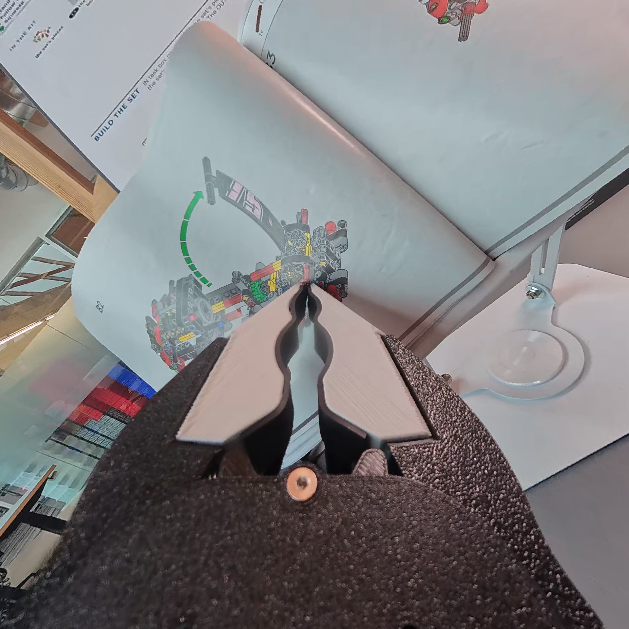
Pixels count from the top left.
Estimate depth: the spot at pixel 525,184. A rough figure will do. Approximately 13 centimetres.
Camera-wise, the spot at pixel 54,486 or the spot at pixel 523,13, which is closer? The spot at pixel 523,13.
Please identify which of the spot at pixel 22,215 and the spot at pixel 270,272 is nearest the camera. The spot at pixel 270,272.
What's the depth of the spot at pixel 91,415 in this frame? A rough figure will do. Approximately 400 centimetres.
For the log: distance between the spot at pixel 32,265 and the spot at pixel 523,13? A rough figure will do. Approximately 469 centimetres.
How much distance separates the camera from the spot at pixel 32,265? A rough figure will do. Approximately 320 centimetres.
